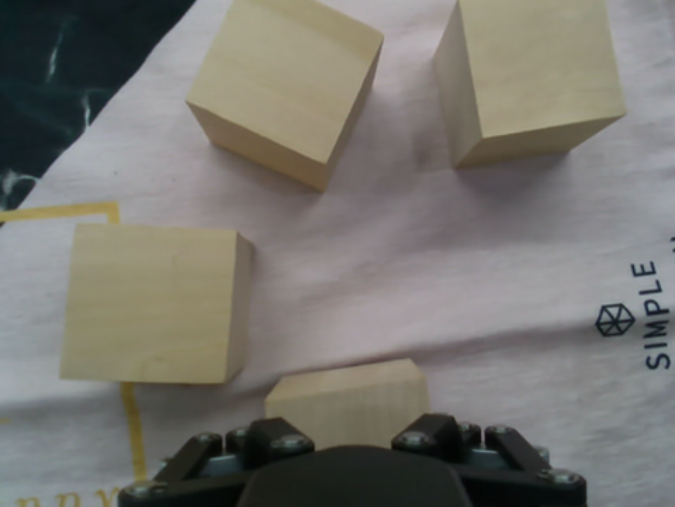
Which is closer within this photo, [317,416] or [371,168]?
[317,416]

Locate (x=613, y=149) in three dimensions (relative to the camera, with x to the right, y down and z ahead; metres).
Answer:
(0.137, -0.051, 0.309)

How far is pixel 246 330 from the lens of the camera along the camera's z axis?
29.3 cm

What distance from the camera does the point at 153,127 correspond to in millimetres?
305

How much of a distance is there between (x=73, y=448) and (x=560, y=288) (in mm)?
236

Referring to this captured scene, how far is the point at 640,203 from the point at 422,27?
0.138 metres

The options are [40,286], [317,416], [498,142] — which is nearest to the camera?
[317,416]

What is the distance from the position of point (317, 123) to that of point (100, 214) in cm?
11.9

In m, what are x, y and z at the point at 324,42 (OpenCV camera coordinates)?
(-0.005, -0.083, 0.252)

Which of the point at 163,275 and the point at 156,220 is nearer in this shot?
the point at 163,275

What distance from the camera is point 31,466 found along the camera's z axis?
292 mm

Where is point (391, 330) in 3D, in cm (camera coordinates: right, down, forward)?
(2.6, 3.6, 29.9)

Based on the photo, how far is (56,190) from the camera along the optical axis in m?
0.302

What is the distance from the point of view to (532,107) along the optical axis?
0.253m

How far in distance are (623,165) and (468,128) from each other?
0.094 meters

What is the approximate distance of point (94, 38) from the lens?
0.308 metres

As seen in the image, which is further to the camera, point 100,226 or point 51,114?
point 51,114

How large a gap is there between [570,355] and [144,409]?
0.200m

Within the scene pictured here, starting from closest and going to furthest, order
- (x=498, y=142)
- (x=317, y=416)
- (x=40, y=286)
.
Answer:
1. (x=317, y=416)
2. (x=498, y=142)
3. (x=40, y=286)

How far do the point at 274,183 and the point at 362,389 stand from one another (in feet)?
0.368

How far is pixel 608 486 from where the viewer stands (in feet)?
0.974

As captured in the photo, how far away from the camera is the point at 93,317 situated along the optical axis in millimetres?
241

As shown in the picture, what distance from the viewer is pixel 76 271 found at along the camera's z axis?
0.242m
